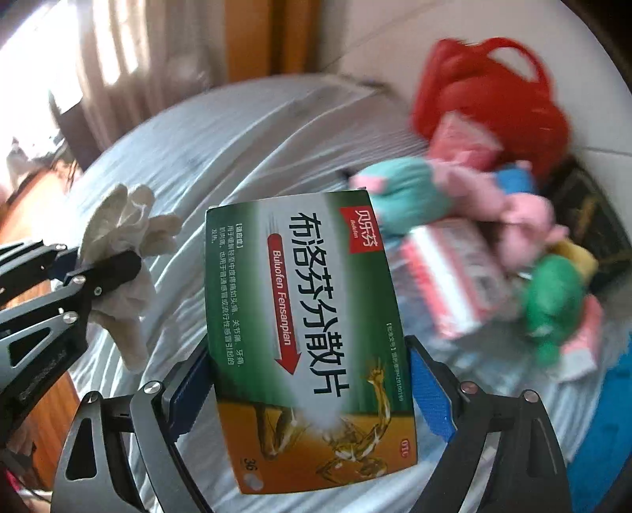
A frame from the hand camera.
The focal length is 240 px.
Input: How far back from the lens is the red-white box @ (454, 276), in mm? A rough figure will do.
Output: It's 194 mm away.
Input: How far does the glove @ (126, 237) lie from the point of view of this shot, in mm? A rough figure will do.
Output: I'd estimate 107 mm.
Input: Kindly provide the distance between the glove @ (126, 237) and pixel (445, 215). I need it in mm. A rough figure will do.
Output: 277 mm
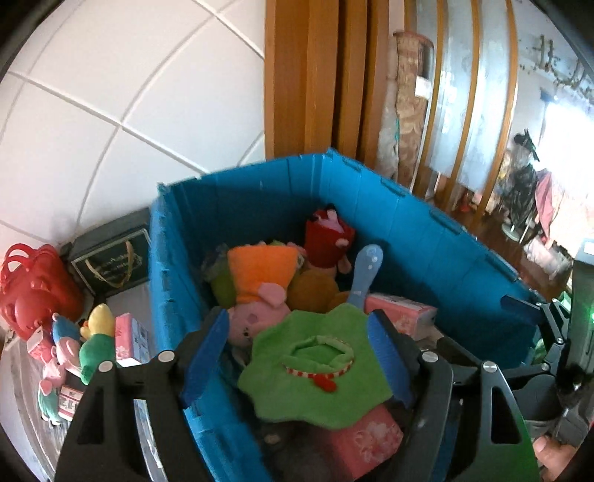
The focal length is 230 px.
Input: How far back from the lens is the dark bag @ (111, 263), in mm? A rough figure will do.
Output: It's 464 mm away.
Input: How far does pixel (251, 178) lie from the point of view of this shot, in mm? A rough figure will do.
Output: I'd estimate 463 mm.
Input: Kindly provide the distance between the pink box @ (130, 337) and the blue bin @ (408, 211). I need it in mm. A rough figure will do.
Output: 581 mm
